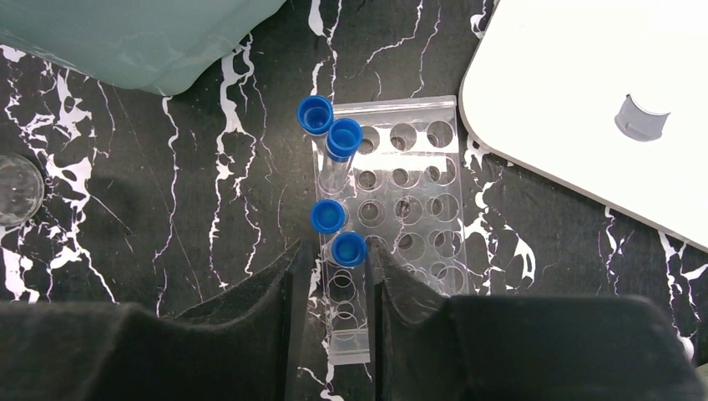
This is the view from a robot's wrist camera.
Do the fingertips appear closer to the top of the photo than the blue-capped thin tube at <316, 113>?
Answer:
No.
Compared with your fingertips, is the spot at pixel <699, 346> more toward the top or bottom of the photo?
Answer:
The spot at pixel <699, 346> is nearer the bottom of the photo than the fingertips.
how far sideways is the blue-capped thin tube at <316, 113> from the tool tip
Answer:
Approximately 0.6 centimeters to the left.
